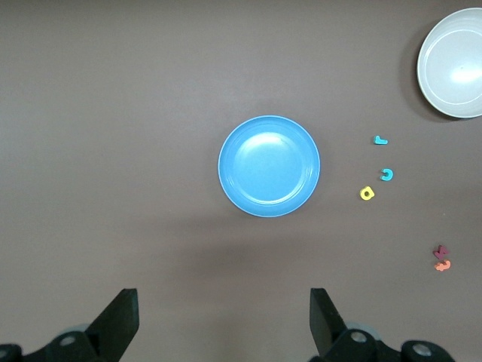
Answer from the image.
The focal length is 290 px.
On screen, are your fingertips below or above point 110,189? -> below
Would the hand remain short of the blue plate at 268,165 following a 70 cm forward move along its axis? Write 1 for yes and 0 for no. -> 0
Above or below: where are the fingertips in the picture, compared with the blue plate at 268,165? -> below
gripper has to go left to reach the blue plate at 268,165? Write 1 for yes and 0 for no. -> 0
